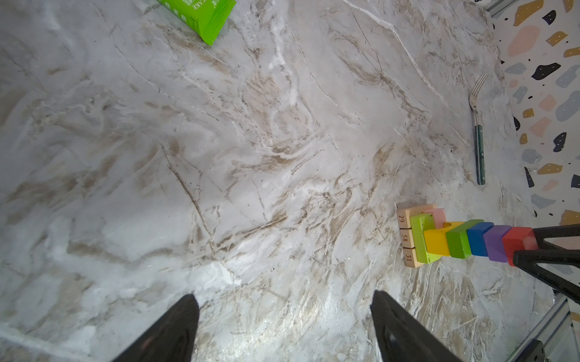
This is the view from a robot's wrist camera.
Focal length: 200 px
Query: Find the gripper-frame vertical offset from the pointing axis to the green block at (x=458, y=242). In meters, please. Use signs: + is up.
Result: -0.071
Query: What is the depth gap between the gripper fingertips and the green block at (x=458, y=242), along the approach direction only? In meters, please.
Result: 0.126
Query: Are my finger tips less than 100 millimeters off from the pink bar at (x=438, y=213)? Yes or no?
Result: no
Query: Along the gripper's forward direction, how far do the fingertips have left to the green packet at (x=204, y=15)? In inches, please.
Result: 7.6
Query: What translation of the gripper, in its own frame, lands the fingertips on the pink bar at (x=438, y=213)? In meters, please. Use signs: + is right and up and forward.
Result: 0.223, -0.072, 0.187
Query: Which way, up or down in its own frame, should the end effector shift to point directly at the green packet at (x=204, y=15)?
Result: up
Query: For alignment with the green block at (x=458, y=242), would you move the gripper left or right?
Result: right
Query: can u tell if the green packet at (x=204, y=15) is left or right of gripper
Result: left
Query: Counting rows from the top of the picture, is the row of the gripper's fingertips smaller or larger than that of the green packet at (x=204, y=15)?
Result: larger
